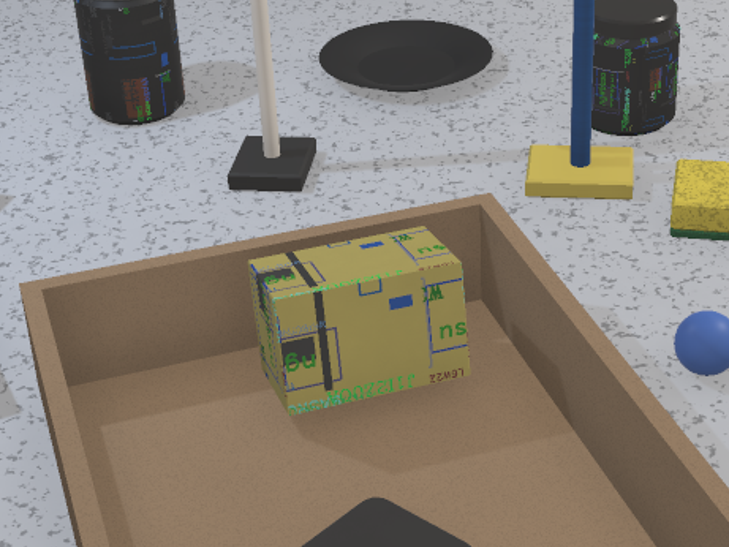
the jar near (x=128, y=37) range from camera: 4 ft.
the spot at pixel (x=663, y=106) camera range: 4 ft.
the spot at pixel (x=693, y=26) distance from lens: 5 ft.
nearest pick (the spot at pixel (x=174, y=397), the plate near (x=405, y=56)): The spot at pixel (x=174, y=397).
the spot at pixel (x=519, y=195) depth (from camera): 4 ft.
lens-to-spot at pixel (x=81, y=419) distance: 3 ft.
estimated depth of the spot at pixel (x=386, y=245): 3 ft.
viewer distance to the spot at pixel (x=562, y=82): 4 ft.
